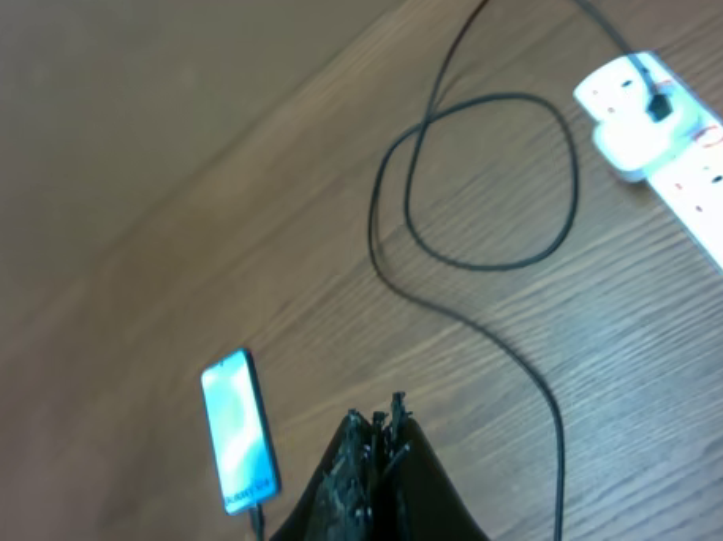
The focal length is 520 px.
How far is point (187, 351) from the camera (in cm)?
63.2
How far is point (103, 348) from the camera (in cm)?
72.2
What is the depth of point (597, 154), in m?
0.44
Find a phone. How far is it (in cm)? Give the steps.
Location: (239, 429)
Edges: (222, 359), (254, 503)
Size in the image = √((254 - 222)² + (503 - 359)²) = 148 px
True size ≈ 15.7 cm
Distance = focal length · true size / size in the image = 520 · 15.7 / 148 = 55.2 cm
